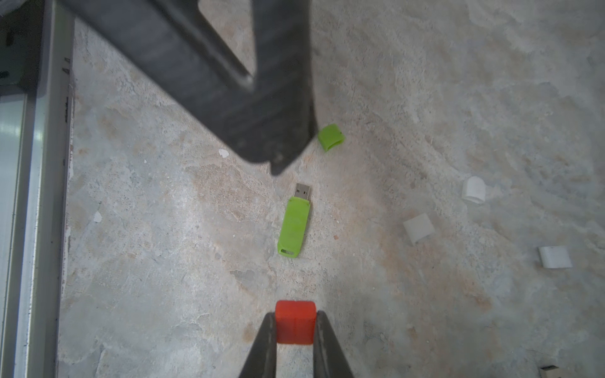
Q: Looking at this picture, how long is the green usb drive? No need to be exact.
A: approx. 58 mm
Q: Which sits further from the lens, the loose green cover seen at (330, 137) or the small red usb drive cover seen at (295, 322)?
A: the loose green cover
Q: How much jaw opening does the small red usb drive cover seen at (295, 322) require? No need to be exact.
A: approx. 15 mm
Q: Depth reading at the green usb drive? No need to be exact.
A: approx. 169 mm
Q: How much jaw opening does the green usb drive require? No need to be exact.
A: approx. 18 mm
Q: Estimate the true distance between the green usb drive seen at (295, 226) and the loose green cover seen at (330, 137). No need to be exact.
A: approx. 80 mm
